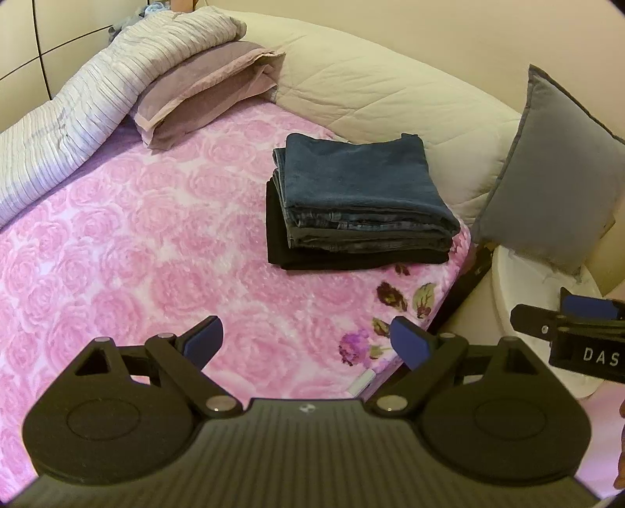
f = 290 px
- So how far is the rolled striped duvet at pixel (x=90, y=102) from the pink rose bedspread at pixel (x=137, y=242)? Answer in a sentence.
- The rolled striped duvet at pixel (x=90, y=102) and the pink rose bedspread at pixel (x=137, y=242) sit about 47.1 cm from each other.
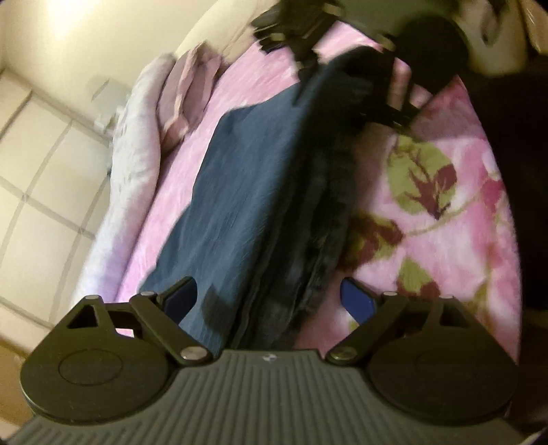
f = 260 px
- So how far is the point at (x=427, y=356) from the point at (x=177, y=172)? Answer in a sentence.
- The point at (x=427, y=356) and the point at (x=177, y=172) sit about 75.0 cm from each other.
